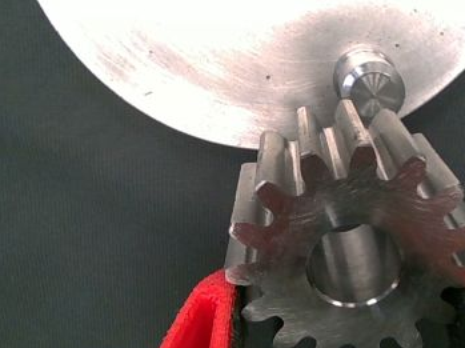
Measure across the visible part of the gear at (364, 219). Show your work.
Physical size ~ 4.0 cm
Endpoints: (254, 321), (436, 154)
Apparent size = sqrt((436 - 254)**2 + (321 - 154)**2) = 247 px
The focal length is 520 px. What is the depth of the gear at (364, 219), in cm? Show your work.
Distance from the camera = focal length * physical size / apparent size = 520 * 4.0 / 247 = 8.4 cm
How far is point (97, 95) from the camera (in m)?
0.150
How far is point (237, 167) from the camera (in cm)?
15.4
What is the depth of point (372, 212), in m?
0.078
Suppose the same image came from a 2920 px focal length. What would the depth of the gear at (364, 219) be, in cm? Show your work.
Distance from the camera = focal length * physical size / apparent size = 2920 * 4.0 / 247 = 47.3 cm
